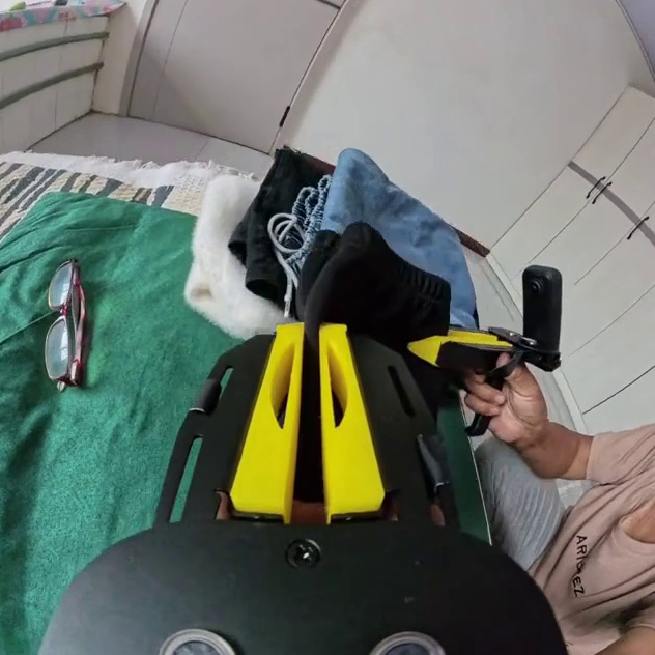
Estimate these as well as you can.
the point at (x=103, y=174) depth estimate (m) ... 0.39
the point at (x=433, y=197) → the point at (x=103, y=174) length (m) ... 2.58
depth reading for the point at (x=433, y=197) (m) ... 2.39
